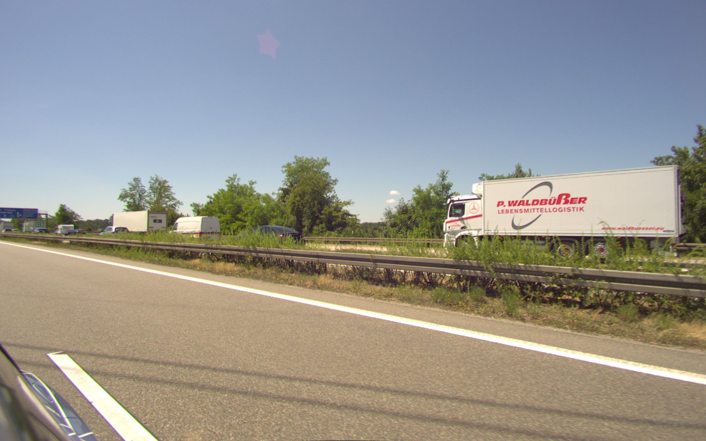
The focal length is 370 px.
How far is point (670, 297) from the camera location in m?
5.50

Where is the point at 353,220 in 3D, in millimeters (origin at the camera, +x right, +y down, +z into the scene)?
(641, 132, 40595)

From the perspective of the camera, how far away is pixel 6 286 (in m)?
9.10

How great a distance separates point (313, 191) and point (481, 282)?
36645 millimetres

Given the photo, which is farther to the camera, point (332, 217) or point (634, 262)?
point (332, 217)

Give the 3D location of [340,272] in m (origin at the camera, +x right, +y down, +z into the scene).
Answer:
(-0.19, 1.44, 10.21)

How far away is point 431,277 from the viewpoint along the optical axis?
8.27 meters

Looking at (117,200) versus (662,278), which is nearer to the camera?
(662,278)

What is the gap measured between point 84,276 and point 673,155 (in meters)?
32.7

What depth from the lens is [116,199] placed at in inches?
3123

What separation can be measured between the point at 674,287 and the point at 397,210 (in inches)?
1213

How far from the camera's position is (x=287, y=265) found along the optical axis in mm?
11779

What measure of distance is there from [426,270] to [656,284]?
3.78 m

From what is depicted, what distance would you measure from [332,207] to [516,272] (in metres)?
36.4

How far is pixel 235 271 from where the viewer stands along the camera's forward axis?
466 inches

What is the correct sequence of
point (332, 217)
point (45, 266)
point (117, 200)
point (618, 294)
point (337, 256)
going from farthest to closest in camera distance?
1. point (117, 200)
2. point (332, 217)
3. point (45, 266)
4. point (337, 256)
5. point (618, 294)

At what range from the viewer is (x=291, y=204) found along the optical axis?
44210mm

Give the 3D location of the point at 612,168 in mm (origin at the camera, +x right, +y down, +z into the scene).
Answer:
(10876, -2043, 15042)

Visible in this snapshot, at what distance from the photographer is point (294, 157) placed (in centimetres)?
5277

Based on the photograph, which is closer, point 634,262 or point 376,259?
point 634,262

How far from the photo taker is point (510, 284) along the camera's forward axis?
23.8 feet

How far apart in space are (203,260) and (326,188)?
125ft

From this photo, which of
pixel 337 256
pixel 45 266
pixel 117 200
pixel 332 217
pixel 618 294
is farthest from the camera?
pixel 117 200
